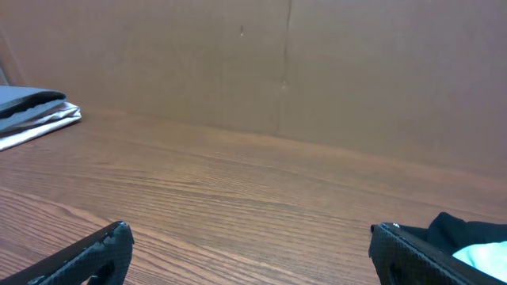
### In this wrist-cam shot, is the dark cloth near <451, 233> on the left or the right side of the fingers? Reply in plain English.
In this image, the dark cloth near <451, 233> sits on the gripper's right.

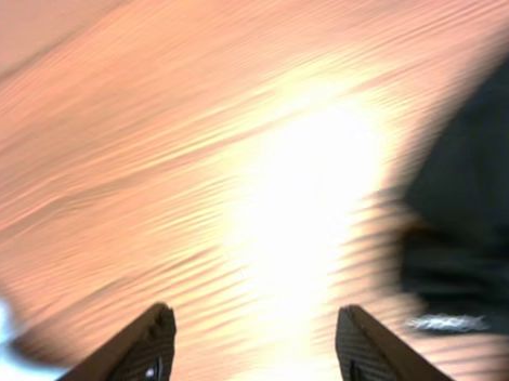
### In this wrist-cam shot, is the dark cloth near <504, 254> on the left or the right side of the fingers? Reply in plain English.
In this image, the dark cloth near <504, 254> sits on the gripper's right.

